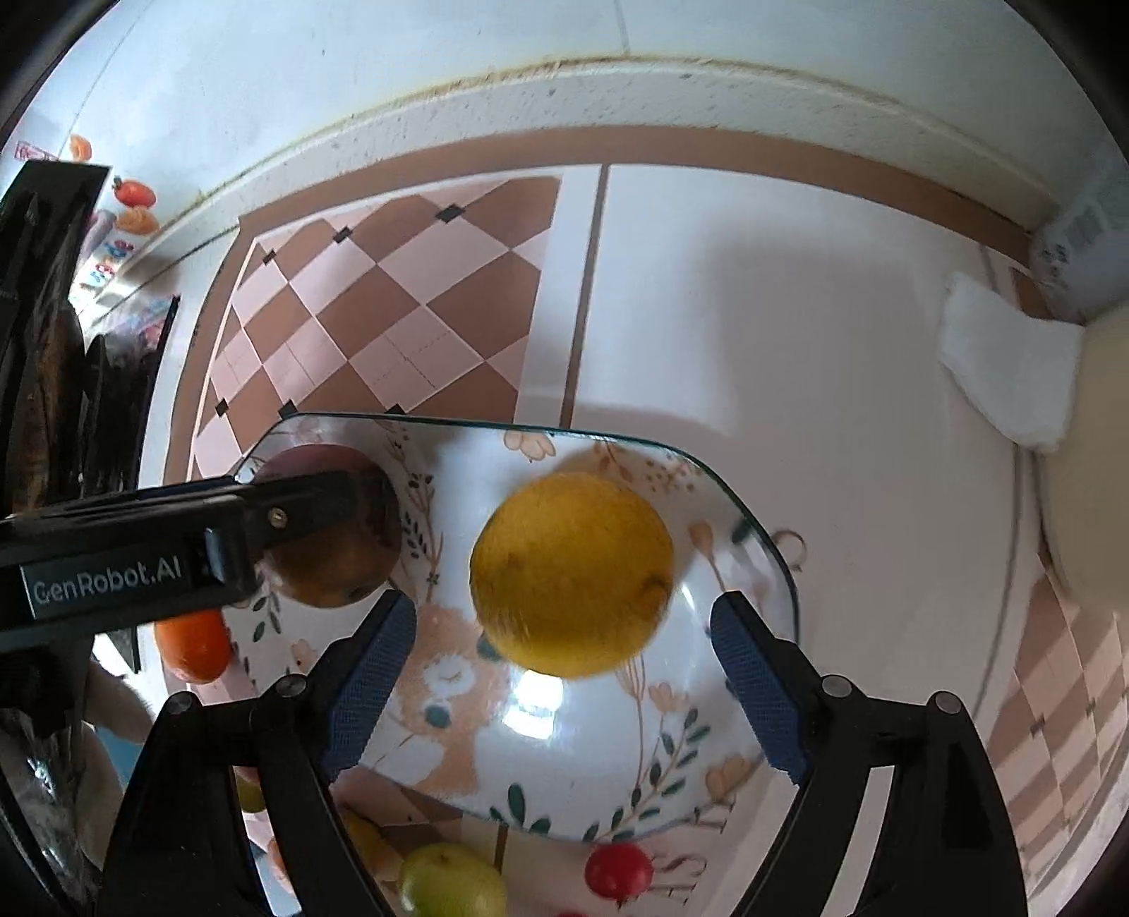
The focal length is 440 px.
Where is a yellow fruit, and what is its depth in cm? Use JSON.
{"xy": [574, 561], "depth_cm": 10.1}
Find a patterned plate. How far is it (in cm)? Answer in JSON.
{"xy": [617, 756], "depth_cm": 14.6}
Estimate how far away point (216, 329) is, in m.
0.25
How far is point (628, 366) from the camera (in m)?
0.17
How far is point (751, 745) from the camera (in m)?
0.12
